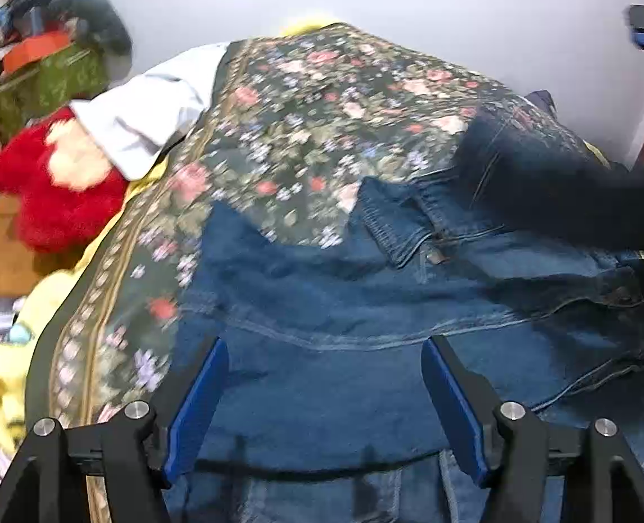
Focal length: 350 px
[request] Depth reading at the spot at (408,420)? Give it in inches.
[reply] 9.2
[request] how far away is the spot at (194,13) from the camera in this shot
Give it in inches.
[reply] 44.5
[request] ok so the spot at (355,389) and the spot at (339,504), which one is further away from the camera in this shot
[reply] spot at (355,389)
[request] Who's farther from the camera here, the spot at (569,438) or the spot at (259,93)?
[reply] spot at (259,93)
